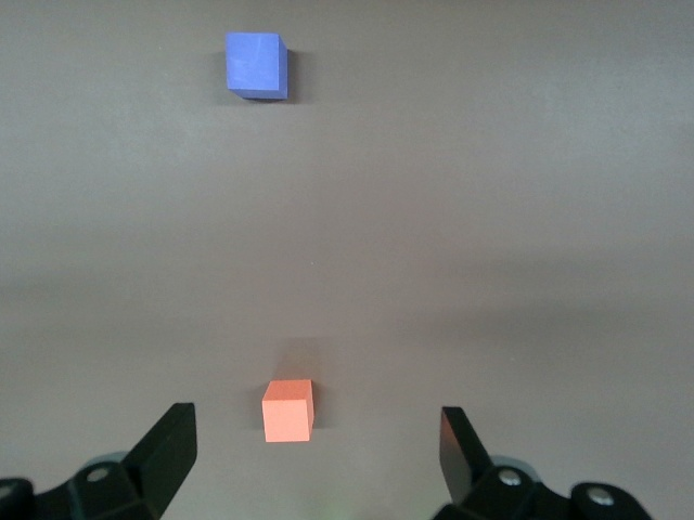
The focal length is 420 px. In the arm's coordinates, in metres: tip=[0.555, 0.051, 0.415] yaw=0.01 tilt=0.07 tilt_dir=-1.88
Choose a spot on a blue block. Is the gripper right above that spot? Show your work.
Blue block: pixel (256, 54)
Where the gripper would land: (345, 248)
Offset right in the picture ≈ -0.096 m
Offset up in the picture ≈ 0.232 m
Picture right, in the arm's axes = (cos(yaw), sin(yaw)) = (cos(0.01), sin(0.01)) = (1.000, 0.010)
Picture up, in the arm's axes = (-sin(yaw), cos(yaw)) = (-0.010, 1.000)
Move = offset right × picture right + offset up × picture up = -0.096 × (1.000, 0.010) + 0.232 × (-0.010, 1.000) = (-0.098, 0.231) m
Goal = tip + move = (0.555, 0.051) + (-0.098, 0.231) = (0.457, 0.282) m
Length of the move = √((-0.098)² + 0.231²) = 0.251 m
Lined up (within 0.02 m)? 0.251 ≥ 0.02, so no
